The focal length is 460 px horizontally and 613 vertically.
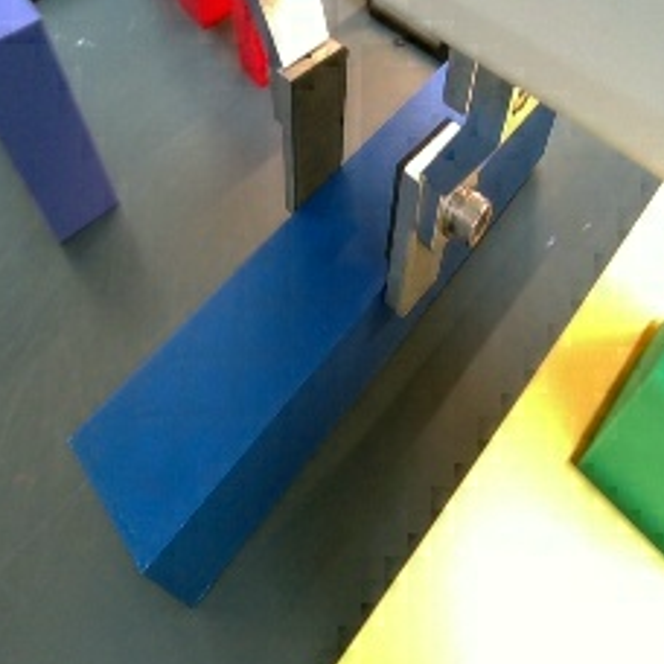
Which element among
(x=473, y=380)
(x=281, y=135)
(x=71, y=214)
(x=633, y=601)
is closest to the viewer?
(x=633, y=601)

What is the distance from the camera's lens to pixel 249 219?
204 millimetres

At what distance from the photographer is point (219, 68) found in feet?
0.837

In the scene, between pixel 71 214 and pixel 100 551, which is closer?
pixel 100 551

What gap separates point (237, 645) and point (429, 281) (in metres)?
0.102

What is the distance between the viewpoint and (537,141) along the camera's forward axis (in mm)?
200

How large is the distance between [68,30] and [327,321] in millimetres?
252

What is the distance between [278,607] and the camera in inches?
5.36

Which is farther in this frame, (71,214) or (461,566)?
(71,214)

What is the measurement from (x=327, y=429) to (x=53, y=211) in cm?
13.9

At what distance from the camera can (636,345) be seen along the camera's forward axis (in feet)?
0.354

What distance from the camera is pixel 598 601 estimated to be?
85mm

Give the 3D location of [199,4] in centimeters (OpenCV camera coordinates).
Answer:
(-7.8, -14.4, 26.4)

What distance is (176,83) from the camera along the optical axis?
25.1 cm

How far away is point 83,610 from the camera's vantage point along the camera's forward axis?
0.451 ft

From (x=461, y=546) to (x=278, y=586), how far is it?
70 millimetres

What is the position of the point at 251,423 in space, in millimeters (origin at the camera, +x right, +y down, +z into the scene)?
(-23, 20, 132)

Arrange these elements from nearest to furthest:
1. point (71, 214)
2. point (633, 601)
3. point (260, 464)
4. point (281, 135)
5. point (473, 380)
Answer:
point (633, 601), point (260, 464), point (473, 380), point (71, 214), point (281, 135)

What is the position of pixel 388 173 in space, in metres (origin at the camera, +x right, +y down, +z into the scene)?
(0.021, -0.045, 0.171)

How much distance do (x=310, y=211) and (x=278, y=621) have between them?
103 mm

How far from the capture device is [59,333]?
18.2 cm

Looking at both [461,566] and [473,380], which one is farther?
[473,380]

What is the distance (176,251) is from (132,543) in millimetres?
106
